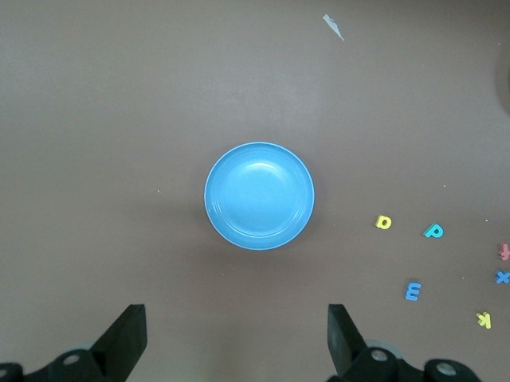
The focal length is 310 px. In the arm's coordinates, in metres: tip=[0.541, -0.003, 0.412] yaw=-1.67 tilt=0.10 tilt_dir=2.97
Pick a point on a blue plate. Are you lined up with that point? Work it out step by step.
Blue plate: at (259, 196)
Spot straight below the gripper: (253, 186)
Offset right in the image ≈ 0.010 m
Offset up in the image ≈ -0.018 m
Image right, in the arm's axes = (cos(yaw), sin(yaw)) = (cos(-1.67), sin(-1.67)) = (-0.099, -0.995)
Image up, in the arm's axes = (-sin(yaw), cos(yaw)) = (0.995, -0.099)
Move = offset right * image right + offset up * image up = 0.010 * (-0.099, -0.995) + (-0.018) * (0.995, -0.099) = (-0.019, -0.008) m
Goal = tip + move = (0.541, -0.003) + (-0.019, -0.008) = (0.522, -0.011) m
Distance to move = sqrt((-0.019)^2 + (-0.008)^2) = 0.021 m
Lined up (within 0.02 m)? 0.021 >= 0.02, so no
